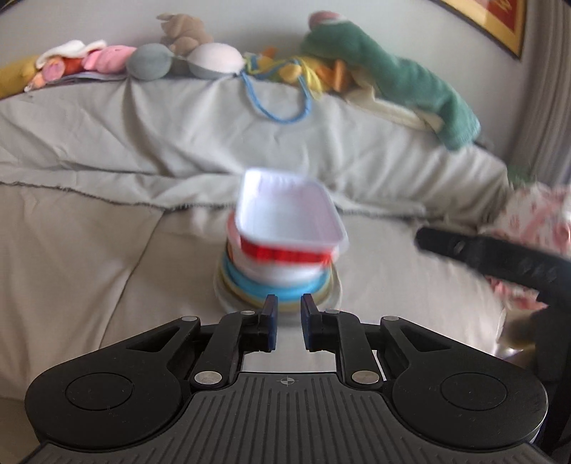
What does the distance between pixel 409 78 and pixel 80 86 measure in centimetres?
89.9

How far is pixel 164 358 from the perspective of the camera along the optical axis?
0.214 ft

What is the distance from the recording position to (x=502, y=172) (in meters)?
0.73

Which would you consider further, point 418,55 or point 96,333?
point 418,55

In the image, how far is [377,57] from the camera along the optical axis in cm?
51.6

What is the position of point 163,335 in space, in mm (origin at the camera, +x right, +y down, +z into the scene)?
(-42, 34, 81)

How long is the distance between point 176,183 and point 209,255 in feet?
0.81

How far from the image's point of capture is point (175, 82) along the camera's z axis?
544 mm

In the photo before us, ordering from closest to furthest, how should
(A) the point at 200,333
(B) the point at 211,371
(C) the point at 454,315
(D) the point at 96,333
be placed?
(B) the point at 211,371 < (A) the point at 200,333 < (D) the point at 96,333 < (C) the point at 454,315

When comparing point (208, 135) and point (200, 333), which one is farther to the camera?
point (208, 135)

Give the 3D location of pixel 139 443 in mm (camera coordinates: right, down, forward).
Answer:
(-29, 42, 35)

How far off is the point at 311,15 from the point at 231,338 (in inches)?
30.07

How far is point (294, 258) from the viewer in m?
0.27

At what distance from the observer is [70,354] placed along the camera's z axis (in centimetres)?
24.7

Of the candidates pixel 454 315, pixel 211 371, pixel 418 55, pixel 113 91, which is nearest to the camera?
pixel 211 371

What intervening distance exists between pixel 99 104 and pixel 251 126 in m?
0.45

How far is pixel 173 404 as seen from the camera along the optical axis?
4.8 cm

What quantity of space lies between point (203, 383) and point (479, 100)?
1276mm

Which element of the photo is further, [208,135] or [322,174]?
[322,174]

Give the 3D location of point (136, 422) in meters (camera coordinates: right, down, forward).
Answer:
(-0.032, 0.040, 0.040)

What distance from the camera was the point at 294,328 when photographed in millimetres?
361

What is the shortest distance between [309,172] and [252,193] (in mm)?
363

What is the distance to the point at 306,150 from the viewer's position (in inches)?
26.15
